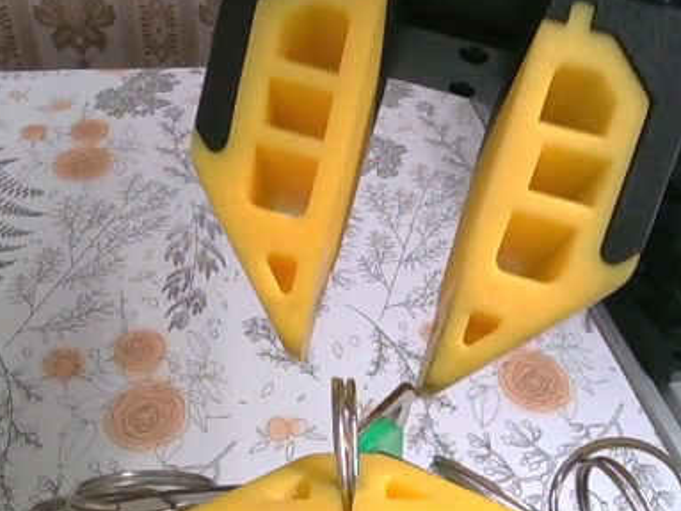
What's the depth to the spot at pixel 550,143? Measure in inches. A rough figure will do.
4

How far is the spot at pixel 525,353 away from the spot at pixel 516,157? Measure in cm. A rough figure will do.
30

